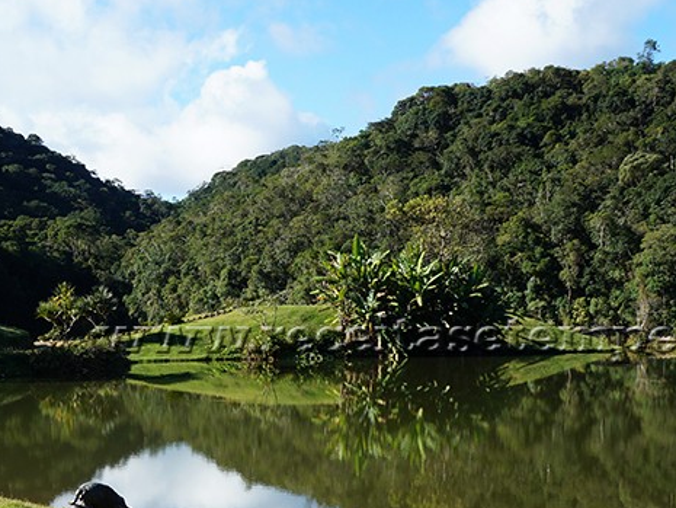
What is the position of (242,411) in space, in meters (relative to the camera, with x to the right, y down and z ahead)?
(-3.40, 5.58, 34.07)

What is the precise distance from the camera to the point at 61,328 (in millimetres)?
55632

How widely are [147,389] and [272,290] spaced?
1309 inches

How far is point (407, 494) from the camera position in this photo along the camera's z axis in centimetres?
1828

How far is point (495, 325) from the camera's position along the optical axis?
54.5 m

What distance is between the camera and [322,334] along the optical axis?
52893 mm

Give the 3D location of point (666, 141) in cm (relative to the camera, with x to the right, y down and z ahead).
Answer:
(2548, -855, 8099)

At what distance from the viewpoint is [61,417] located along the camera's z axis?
31.2m

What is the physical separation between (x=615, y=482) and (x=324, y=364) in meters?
31.5

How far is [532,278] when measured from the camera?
6882cm

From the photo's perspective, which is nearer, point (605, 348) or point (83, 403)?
point (83, 403)

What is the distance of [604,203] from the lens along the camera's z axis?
73.3 m

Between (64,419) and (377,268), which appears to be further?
(377,268)

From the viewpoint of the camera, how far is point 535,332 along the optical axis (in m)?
57.9

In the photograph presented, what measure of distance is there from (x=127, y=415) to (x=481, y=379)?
16299mm

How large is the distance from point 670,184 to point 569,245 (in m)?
9.06

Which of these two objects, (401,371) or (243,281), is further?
(243,281)

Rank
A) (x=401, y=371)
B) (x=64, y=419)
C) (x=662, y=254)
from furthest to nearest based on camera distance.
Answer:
(x=662, y=254)
(x=401, y=371)
(x=64, y=419)

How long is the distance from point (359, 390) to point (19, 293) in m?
44.0

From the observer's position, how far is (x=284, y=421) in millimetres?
30754

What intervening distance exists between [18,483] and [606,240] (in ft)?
181

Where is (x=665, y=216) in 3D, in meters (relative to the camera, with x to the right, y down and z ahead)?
(21.66, -2.34, 68.61)

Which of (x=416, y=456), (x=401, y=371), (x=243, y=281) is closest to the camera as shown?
(x=416, y=456)
